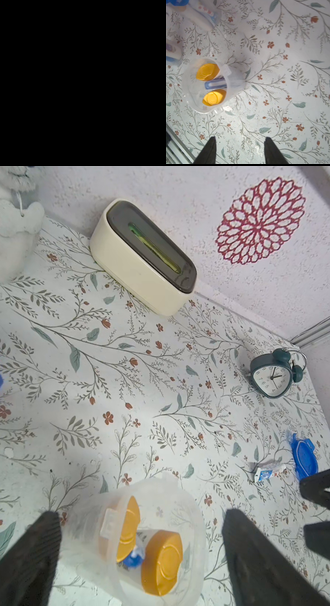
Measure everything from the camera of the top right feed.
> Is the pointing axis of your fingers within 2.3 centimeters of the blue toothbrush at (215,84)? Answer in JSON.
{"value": false}
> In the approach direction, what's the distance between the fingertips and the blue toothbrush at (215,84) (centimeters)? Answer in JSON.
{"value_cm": 9.6}
